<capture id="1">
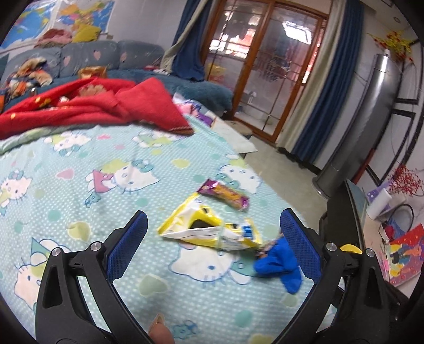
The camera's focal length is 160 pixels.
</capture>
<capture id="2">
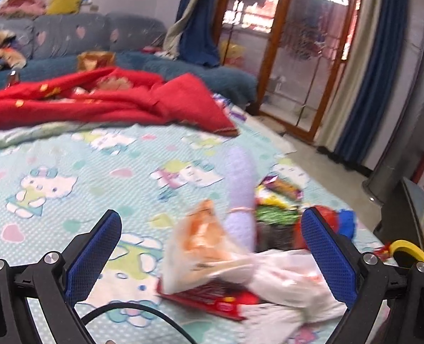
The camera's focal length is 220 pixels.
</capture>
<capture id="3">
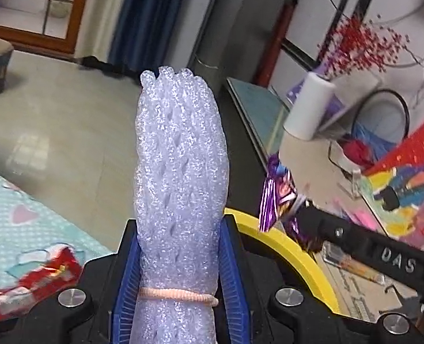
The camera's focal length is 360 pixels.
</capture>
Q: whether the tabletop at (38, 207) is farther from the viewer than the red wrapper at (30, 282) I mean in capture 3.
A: Yes.
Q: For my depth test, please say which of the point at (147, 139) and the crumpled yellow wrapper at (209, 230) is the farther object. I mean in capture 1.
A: The point at (147, 139).
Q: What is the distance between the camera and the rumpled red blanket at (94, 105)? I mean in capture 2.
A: 401 mm.
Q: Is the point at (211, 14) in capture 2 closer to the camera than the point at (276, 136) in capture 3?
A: No.
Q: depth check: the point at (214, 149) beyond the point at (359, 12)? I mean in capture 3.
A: No.
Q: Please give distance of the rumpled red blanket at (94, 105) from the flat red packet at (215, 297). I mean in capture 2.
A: 422 mm.
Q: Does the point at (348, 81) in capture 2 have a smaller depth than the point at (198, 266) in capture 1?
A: No.
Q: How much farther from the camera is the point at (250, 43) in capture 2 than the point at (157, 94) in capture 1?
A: 1923 mm.
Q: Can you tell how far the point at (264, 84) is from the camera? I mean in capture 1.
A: 2031 mm.
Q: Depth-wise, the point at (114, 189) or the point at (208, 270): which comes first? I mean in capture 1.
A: The point at (208, 270).
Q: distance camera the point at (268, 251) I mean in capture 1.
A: 173 mm.
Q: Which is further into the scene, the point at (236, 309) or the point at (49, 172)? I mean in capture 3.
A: The point at (49, 172).
